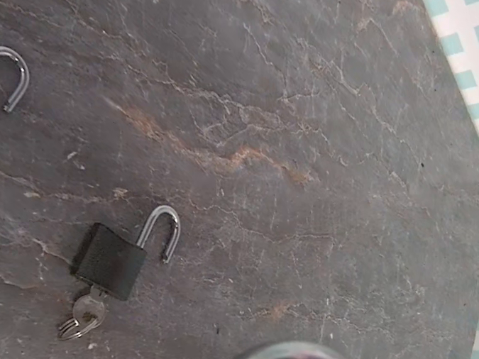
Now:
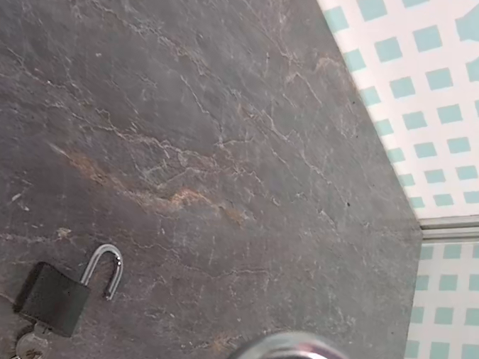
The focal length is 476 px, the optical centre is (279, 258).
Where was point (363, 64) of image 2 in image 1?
[445, 7]
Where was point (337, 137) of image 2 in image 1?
[413, 90]
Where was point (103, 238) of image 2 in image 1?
[160, 198]
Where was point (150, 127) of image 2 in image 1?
[209, 80]
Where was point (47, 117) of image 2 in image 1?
[103, 70]
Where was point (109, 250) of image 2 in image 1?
[166, 212]
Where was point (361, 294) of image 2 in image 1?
[433, 262]
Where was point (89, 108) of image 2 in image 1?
[145, 60]
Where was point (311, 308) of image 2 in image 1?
[378, 276]
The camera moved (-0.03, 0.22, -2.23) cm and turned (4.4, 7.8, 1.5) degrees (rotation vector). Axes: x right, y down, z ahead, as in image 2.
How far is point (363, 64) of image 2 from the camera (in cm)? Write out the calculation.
Same point in image 1: (445, 7)
Lens distortion: small, but non-square pixels can throw off triangulation
Estimated depth ≈ 63.8 cm
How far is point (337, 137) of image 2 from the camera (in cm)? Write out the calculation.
Same point in image 1: (413, 90)
Lens distortion: small, but non-square pixels can throw off triangulation
Estimated depth ≈ 56.3 cm
